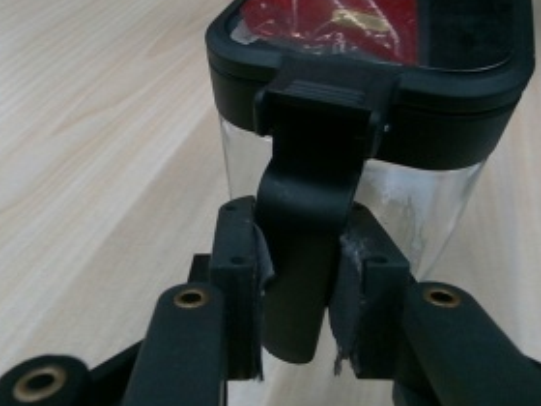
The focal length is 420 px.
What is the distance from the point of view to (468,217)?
0.18 m

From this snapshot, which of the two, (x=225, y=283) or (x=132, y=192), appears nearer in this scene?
(x=225, y=283)

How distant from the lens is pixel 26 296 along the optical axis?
15.5cm

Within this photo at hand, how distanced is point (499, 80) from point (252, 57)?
0.140 ft

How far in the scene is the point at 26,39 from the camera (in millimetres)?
296

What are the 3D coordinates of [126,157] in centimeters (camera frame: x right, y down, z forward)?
(-7.2, -2.3, 20.6)

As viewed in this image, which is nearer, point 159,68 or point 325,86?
point 325,86

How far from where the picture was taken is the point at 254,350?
72 millimetres

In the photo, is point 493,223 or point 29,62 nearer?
point 493,223

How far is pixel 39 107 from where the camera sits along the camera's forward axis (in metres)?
0.24

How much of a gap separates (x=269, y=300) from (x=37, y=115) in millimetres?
209

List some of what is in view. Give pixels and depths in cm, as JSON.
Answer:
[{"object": "black latch", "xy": [310, 221], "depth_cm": 7.2}]

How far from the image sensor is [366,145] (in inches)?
2.82

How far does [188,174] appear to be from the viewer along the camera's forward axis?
7.75 inches

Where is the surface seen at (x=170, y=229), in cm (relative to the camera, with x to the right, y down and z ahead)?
(-4.2, 1.1, 17.6)

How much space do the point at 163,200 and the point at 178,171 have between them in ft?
0.06

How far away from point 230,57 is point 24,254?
138 millimetres

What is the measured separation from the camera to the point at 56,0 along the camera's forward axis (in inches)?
13.49
